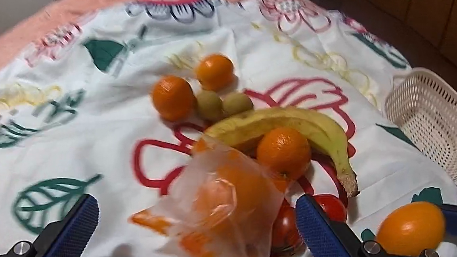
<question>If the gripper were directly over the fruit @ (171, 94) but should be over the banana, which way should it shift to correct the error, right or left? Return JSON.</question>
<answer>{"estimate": "right"}</answer>
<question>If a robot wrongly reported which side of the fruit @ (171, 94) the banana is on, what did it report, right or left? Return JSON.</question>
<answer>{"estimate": "left"}</answer>
